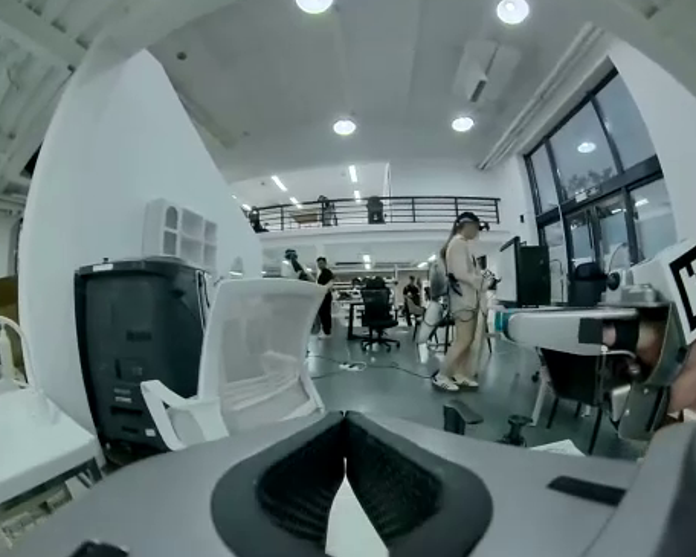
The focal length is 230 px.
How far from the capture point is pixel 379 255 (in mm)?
5916

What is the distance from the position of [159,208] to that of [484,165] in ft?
22.319

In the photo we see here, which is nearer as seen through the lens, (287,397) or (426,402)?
(287,397)

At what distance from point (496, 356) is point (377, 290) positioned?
1978mm

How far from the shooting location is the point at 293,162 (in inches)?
230.01

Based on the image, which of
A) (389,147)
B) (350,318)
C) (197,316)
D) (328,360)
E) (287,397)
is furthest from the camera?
(389,147)

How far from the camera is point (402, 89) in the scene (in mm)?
3946

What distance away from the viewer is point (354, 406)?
5.410 ft

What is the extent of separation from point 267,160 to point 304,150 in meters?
1.052

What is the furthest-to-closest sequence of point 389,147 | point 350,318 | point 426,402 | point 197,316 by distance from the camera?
point 389,147
point 350,318
point 426,402
point 197,316

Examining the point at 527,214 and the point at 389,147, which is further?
the point at 389,147

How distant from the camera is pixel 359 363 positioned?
8.933ft

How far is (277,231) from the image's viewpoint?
5.946m

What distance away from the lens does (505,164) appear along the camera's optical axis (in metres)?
4.898

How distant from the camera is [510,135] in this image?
4.090m

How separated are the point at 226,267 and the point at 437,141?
5.579 m

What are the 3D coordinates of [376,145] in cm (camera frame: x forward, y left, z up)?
(550.6, -72.4, 339.5)

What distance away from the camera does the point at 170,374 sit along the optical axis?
0.810 m

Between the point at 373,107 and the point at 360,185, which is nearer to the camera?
the point at 373,107

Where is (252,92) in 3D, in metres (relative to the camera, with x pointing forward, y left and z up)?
(3.654, 1.793, 3.636)

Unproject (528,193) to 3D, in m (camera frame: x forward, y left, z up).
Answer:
(4.475, -4.165, 2.045)

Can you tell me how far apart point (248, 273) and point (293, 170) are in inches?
137.59

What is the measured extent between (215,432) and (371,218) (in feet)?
18.950
